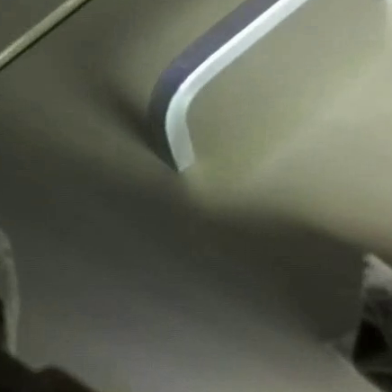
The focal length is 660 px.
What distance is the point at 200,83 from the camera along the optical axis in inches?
7.61

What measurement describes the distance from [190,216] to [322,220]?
37 mm

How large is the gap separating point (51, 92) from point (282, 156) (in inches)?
3.62

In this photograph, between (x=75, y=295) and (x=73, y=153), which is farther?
(x=73, y=153)

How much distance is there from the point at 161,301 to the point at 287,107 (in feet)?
0.244

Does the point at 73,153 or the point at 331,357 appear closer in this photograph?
the point at 331,357

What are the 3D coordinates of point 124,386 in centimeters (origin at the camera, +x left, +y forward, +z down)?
(1.9, 17.6, 5.1)

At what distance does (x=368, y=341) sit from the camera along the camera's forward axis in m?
0.168

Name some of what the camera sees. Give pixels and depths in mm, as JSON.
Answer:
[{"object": "handle", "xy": [270, 21], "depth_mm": 197}]

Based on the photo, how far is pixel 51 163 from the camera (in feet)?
0.740

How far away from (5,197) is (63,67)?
0.061 m

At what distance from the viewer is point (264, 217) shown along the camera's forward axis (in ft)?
0.648

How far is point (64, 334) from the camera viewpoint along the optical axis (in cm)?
18.8

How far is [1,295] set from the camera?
129mm

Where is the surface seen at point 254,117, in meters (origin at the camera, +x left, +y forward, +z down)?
(-0.017, 0.218, -0.025)

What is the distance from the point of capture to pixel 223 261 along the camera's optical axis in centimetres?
19.2

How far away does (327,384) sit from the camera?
6.61 inches

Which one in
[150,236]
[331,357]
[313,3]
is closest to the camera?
[331,357]
